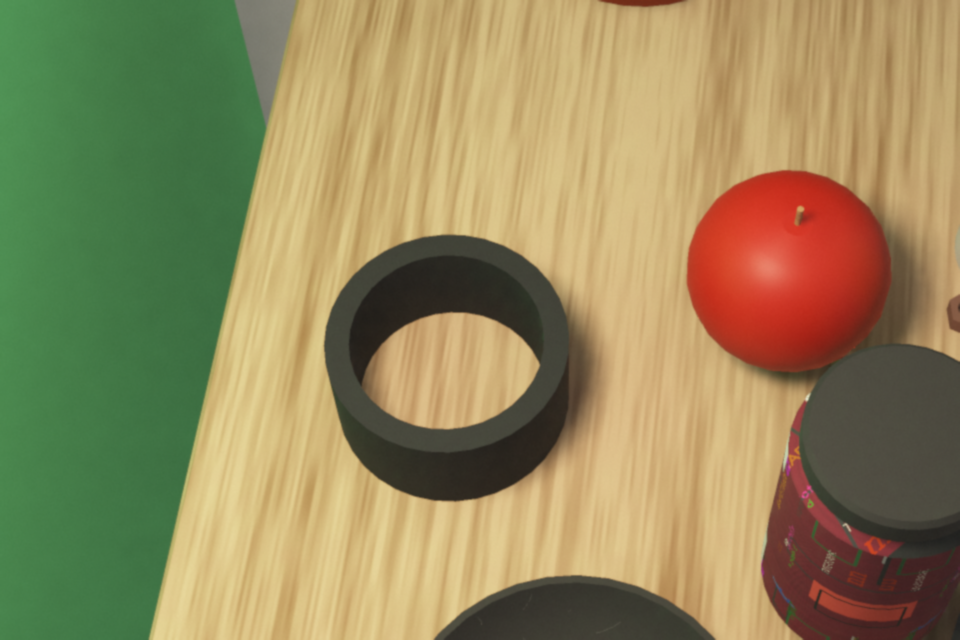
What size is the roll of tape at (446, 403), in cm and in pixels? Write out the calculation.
True size ~ 10.6 cm
Edges: (446, 234), (446, 500)
Apparent size = 500 - 234 = 266 px
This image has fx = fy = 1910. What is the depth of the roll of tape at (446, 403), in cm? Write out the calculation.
Distance from the camera = focal length * true size / apparent size = 1910 * 10.6 / 266 = 76.1 cm
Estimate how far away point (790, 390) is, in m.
0.777
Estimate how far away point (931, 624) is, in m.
0.708
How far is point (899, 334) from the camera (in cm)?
78.7
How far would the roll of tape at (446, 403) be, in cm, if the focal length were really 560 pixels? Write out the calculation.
Distance from the camera = focal length * true size / apparent size = 560 * 10.6 / 266 = 22.3 cm
